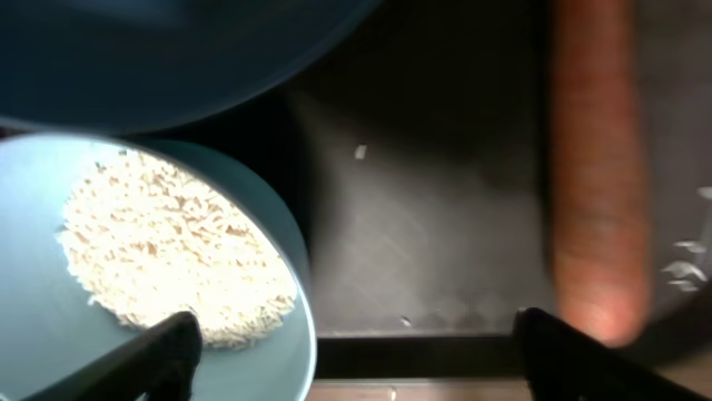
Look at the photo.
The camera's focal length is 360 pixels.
- range to the bowl at 60,332 from gripper tips: 5 in
